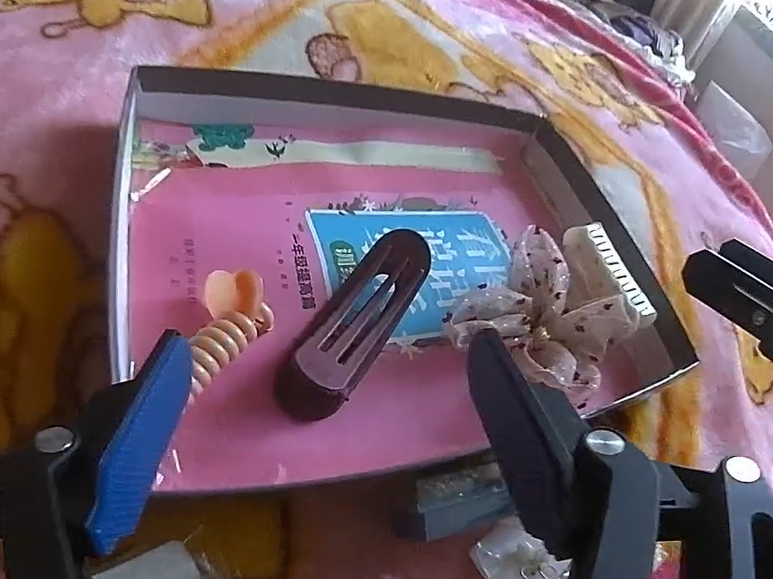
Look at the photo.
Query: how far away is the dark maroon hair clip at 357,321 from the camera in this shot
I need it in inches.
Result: Approximately 9.0 in.
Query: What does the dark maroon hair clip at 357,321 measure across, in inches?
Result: I'd say 1.3 in.
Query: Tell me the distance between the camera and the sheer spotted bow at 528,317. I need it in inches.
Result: It's roughly 9.5 in from the lens.
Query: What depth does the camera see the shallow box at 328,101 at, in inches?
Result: 12.7 in.
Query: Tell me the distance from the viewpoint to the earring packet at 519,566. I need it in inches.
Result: The earring packet at 519,566 sits about 6.6 in away.
